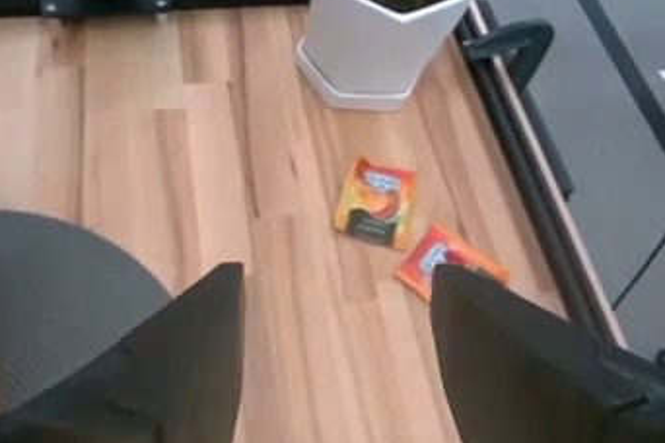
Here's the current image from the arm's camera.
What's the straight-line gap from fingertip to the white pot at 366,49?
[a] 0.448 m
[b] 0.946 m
a

